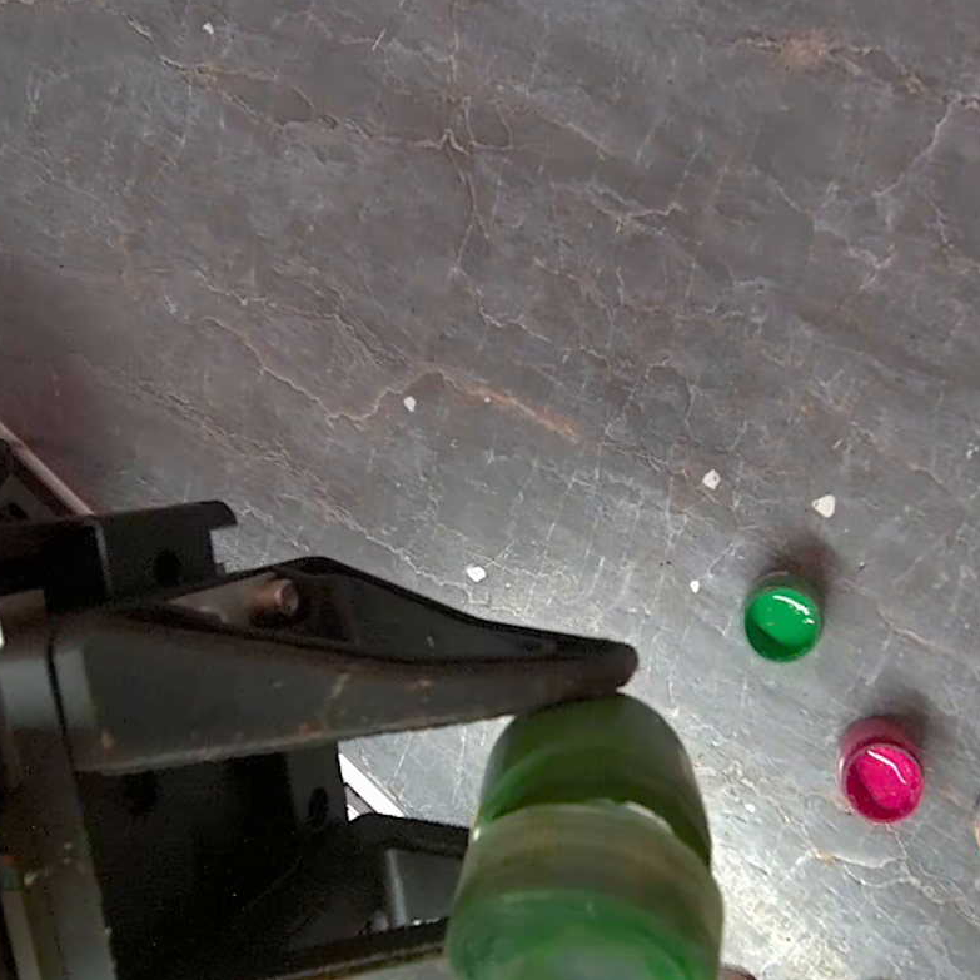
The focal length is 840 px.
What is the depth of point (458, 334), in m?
0.382
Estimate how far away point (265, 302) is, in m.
0.403
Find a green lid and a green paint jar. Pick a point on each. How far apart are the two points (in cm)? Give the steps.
Green lid: at (784, 613), depth: about 33.3 cm
Green paint jar: at (583, 931), depth: about 9.8 cm
Offset across the image: about 8.3 cm
Depth offset = 33.3 - 9.8 = 23.5 cm
Total distance = sqrt(offset across the image^2 + depth offset^2) = sqrt(8.3^2 + 23.5^2) = 24.9 cm
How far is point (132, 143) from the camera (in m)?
0.410
